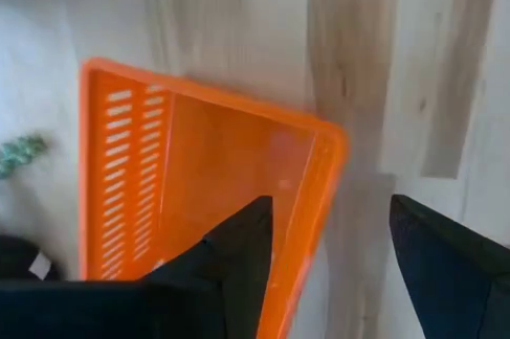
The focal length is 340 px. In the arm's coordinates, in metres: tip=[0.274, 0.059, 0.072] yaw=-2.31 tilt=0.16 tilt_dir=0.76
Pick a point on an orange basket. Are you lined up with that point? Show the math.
Orange basket: at (209, 161)
Spot straight below the gripper: (348, 137)
Offset right in the picture ≈ -0.082 m
Offset up in the picture ≈ -0.017 m
Picture right, in the arm's axes = (cos(yaw), sin(yaw)) = (cos(-2.31), sin(-2.31)) = (-0.674, -0.739)
Picture up, in the arm's axes = (-sin(yaw), cos(yaw)) = (0.739, -0.674)
Move = offset right × picture right + offset up × picture up = -0.082 × (-0.674, -0.739) + (-0.017) × (0.739, -0.674) = (0.043, 0.072) m
Goal = tip + move = (0.274, 0.059) + (0.043, 0.072) = (0.317, 0.131) m
Length of the move = √(0.043² + 0.072²) = 0.084 m
Lined up (within 0.02 m)? 0.084 ≥ 0.02, so no
